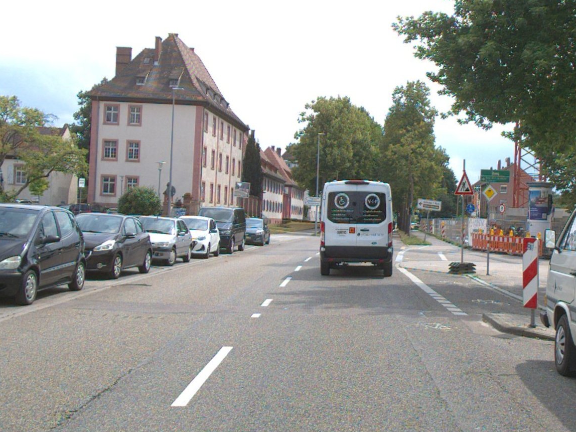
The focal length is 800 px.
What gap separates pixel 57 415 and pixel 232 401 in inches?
55.1

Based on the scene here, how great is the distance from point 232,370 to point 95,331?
11.0 feet

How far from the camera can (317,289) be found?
59.0 ft

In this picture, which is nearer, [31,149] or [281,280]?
[281,280]

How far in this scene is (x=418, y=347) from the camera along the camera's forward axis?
32.3 ft

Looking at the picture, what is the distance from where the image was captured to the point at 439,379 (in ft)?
25.7

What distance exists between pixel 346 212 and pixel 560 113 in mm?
5942

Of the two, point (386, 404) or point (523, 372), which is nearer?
point (386, 404)

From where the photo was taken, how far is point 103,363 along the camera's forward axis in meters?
8.65

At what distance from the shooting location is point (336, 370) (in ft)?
27.1

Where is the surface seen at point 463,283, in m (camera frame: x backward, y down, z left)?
(-21.21, 1.71, -4.70)

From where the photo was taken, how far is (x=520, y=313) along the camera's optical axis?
13644 millimetres

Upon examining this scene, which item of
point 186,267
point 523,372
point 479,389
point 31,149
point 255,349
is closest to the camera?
point 479,389

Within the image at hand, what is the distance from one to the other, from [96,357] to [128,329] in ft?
6.79

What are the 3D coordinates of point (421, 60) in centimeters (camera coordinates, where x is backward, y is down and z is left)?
(-1997, -373, -335)

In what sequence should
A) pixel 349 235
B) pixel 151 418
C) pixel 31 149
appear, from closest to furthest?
pixel 151 418 → pixel 349 235 → pixel 31 149

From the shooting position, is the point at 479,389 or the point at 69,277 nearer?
the point at 479,389

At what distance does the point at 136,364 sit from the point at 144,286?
30.9 feet

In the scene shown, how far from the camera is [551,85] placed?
1986 centimetres

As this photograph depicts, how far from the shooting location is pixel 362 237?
2091cm

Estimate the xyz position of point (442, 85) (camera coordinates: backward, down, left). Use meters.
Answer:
(-21.13, -3.31, -4.10)

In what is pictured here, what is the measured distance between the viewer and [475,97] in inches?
748

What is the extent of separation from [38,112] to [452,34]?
17426 millimetres
